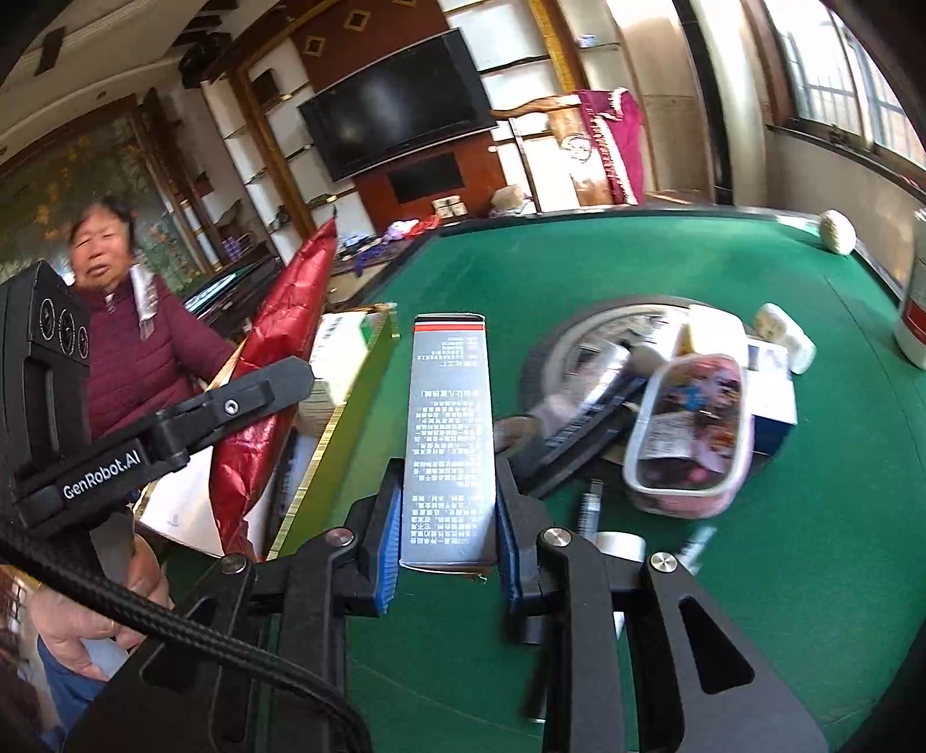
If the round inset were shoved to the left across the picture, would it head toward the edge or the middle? the middle
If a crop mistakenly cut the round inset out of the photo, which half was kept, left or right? left
